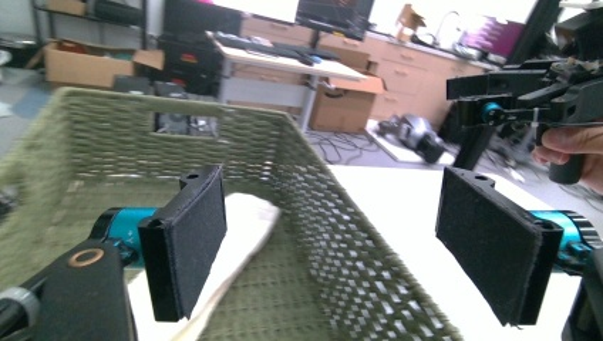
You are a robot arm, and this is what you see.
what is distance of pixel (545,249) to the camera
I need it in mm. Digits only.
62
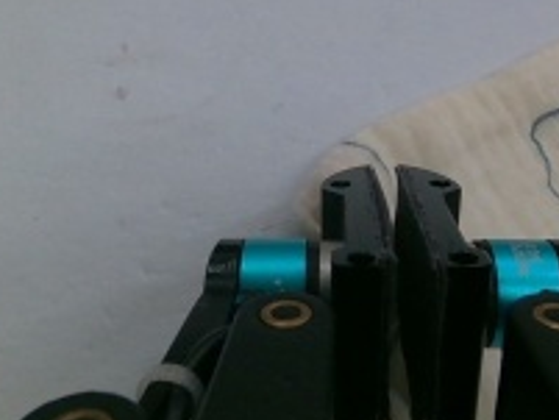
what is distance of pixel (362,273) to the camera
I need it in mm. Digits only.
75
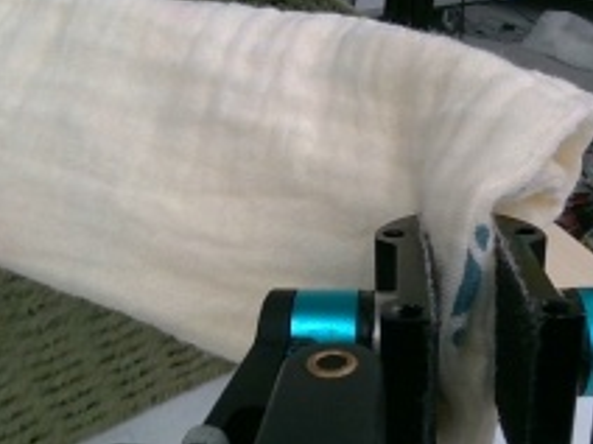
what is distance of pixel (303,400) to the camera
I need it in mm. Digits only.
61
